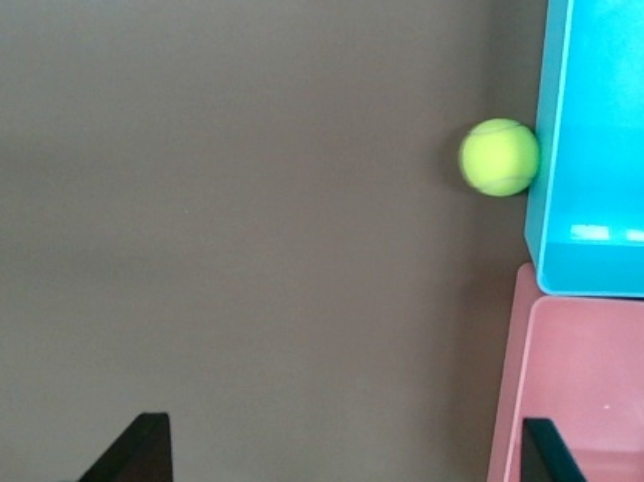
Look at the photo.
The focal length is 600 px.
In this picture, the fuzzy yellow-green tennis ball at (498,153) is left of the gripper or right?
Right.
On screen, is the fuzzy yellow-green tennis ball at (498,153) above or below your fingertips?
Above.
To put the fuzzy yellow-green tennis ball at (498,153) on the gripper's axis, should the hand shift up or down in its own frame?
Up.
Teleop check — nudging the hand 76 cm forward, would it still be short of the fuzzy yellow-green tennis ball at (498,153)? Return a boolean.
False
